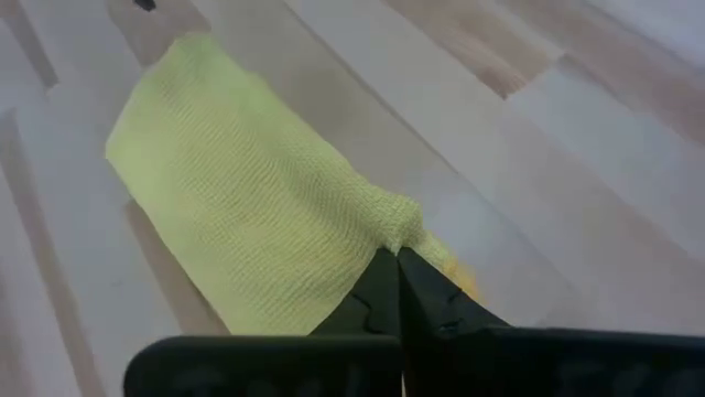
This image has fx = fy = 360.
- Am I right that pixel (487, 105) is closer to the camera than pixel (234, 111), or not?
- Nope
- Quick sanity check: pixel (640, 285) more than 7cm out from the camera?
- Yep
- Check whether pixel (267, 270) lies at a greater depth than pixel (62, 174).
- Nope
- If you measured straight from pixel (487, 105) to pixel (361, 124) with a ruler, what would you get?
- Approx. 6.1cm
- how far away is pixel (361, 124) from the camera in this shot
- Approx. 17.4cm
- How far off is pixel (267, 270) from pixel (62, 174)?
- Approx. 14.2cm
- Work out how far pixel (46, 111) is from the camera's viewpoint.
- Approx. 19.8cm
